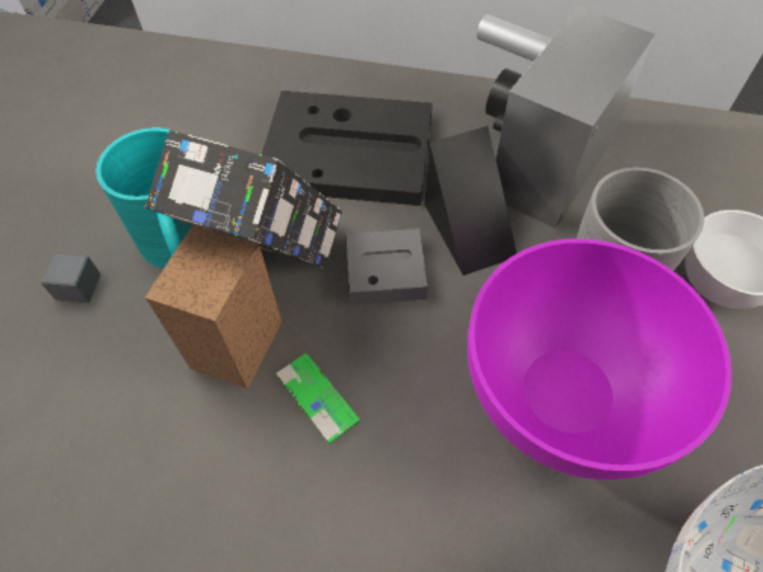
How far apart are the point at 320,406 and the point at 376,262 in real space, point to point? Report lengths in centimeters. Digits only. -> 12.1
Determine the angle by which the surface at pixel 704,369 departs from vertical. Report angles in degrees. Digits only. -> 10
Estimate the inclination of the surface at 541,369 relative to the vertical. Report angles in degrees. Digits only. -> 90
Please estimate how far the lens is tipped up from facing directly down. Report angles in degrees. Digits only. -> 32
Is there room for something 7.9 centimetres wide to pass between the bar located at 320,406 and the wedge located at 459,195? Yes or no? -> Yes
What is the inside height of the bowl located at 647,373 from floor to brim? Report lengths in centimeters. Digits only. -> 7.6
